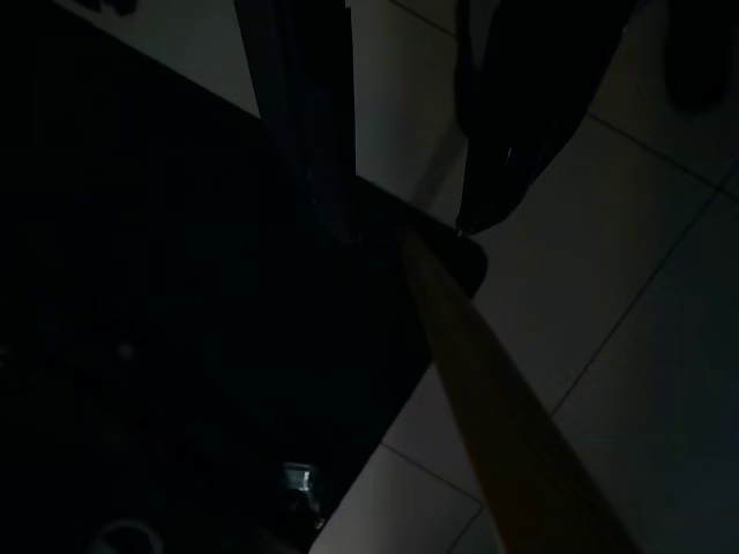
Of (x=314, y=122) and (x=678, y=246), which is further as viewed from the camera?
(x=678, y=246)

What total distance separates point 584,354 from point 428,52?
1.690 feet

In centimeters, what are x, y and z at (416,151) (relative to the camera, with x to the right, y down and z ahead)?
(6.8, -20.2, 69.5)

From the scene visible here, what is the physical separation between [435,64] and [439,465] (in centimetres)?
64.0

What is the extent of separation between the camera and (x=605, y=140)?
2.148ft

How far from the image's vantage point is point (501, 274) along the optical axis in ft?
2.300

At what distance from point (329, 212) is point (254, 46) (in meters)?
0.028

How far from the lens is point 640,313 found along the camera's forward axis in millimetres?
691

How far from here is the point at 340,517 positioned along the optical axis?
817 millimetres

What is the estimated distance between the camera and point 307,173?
0.073m

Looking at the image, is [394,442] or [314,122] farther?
[394,442]

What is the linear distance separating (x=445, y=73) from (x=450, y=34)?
5.3cm

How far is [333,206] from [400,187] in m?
0.644

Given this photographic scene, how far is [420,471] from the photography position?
0.778 m

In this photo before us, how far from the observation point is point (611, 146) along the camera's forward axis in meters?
0.656

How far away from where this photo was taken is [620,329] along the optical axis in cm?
69.9

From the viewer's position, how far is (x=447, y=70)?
2.201ft

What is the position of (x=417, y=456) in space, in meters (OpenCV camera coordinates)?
(0.078, 0.291, 0.775)

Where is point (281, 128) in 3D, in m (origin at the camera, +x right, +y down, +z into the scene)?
(-0.014, -0.024, 0.071)

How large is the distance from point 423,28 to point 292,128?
70.1 cm
